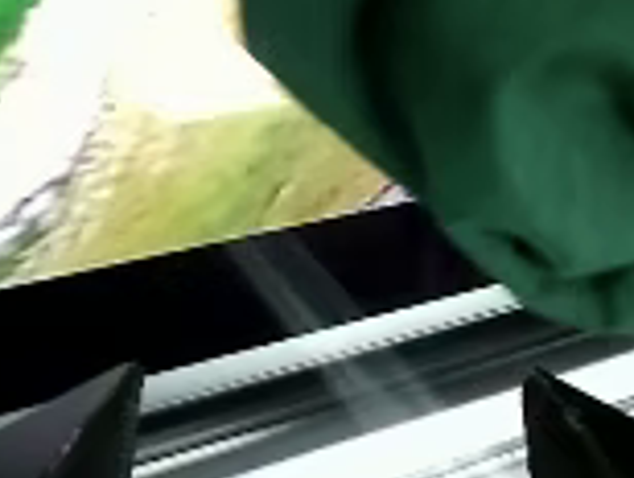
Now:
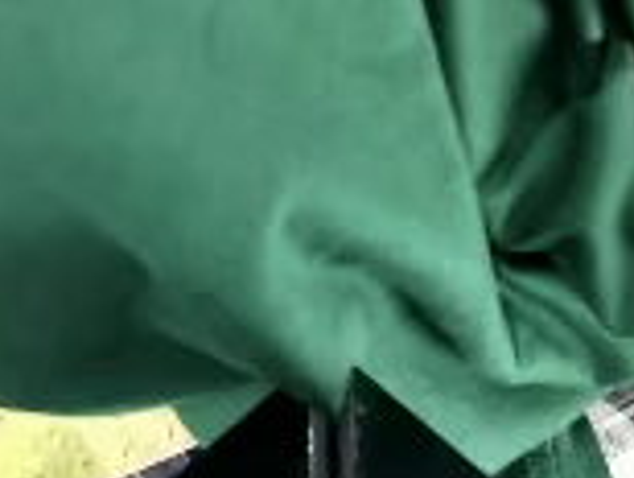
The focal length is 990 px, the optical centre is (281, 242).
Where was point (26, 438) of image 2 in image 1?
[256, 158]
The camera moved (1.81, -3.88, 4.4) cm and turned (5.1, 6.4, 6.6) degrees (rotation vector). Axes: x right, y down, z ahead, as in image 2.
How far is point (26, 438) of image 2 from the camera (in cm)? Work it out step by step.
Match in image 1: (256, 158)
Lens distortion: small
Without the rotation = (256, 158) rotated by (-5.1, -6.4, -6.6) degrees = (141, 256)
Disparity in y = 256 - 438 = -182 px
Pixels from centre = 256 - 242 = 14 px
Depth = (focal length × move down - pixels from centre × move ahead) / disparity = (990 × (-3.88) - 14 × 4.4) / (-182) = (-3841.2 - 61.6) / (-182) = -3902.8 / (-182) = 21.4 cm
